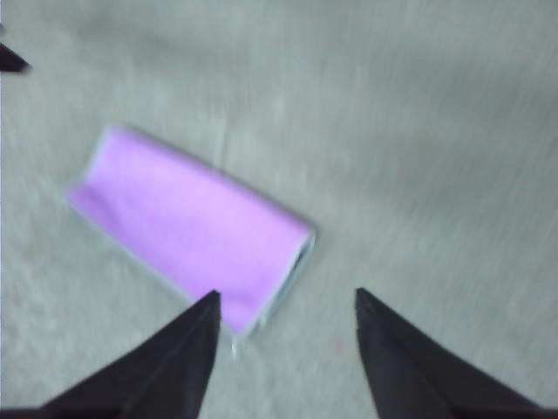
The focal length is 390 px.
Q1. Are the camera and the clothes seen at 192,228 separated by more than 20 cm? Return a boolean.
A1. True

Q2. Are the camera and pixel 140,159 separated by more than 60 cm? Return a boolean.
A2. False

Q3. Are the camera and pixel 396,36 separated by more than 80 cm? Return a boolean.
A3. False

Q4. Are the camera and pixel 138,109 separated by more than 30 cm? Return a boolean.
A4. True

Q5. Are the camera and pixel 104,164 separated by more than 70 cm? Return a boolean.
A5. False

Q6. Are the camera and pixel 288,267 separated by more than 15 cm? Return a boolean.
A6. True

